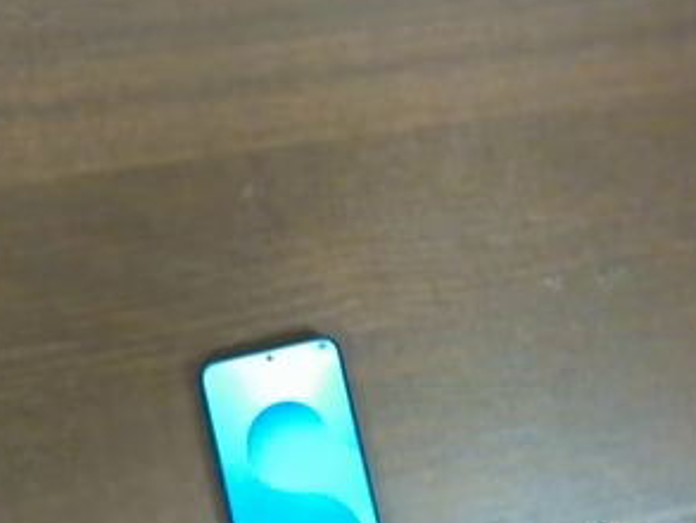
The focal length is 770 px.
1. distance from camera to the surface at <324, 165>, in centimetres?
42.9cm
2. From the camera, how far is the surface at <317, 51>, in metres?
0.439m
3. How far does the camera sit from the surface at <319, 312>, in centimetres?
41.3cm
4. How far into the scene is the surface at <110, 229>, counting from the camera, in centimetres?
38.6cm
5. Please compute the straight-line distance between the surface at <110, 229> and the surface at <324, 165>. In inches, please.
4.8in
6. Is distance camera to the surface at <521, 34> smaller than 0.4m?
no
